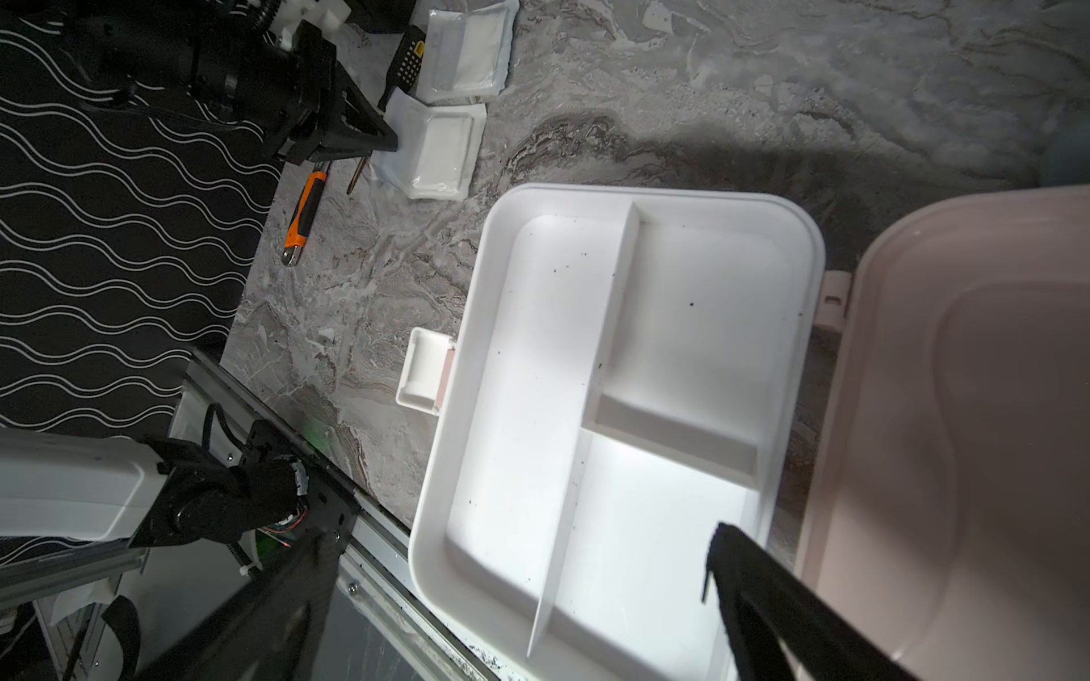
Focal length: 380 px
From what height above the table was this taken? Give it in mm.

307

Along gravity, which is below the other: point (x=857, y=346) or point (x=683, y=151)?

point (x=683, y=151)

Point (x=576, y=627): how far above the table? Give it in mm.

112

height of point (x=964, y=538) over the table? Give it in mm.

120

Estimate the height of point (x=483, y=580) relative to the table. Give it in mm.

110

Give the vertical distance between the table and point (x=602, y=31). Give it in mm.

0

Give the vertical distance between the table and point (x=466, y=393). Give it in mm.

116

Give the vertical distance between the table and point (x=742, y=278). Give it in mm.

112

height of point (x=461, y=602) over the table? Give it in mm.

121

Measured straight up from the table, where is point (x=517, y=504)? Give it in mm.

110

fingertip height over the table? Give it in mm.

214

